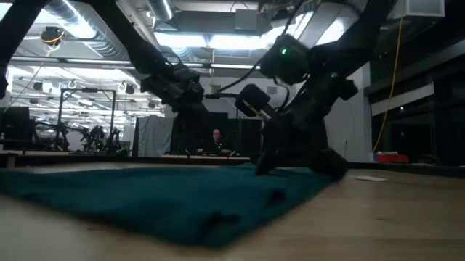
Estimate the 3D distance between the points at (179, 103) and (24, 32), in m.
0.33
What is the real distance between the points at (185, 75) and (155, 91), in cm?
12.3
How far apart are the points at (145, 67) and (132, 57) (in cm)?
4.3
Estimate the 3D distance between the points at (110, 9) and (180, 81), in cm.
23.0
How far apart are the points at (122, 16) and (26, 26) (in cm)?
19.6
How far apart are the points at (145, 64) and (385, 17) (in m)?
0.52
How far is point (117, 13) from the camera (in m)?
0.56
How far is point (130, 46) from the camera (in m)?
0.60
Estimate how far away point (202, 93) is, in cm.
68.2
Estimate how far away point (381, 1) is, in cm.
38.1
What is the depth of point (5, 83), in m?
0.40
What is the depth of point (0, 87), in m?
0.39
